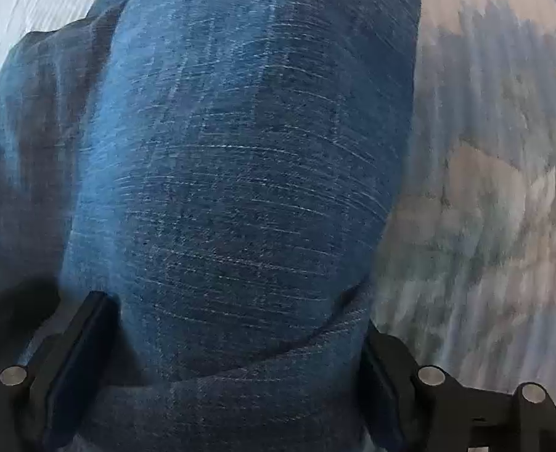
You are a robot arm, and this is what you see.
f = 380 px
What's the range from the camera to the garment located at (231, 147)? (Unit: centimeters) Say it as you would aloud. eight centimetres
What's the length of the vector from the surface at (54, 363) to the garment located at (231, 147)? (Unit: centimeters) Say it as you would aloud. seven centimetres
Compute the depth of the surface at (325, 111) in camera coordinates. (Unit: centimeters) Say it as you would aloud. nine centimetres
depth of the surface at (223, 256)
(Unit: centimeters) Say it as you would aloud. eight centimetres
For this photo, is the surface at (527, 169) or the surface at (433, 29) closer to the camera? the surface at (527, 169)
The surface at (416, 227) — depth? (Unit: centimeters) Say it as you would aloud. fourteen centimetres
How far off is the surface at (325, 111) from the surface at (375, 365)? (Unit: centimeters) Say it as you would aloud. six centimetres
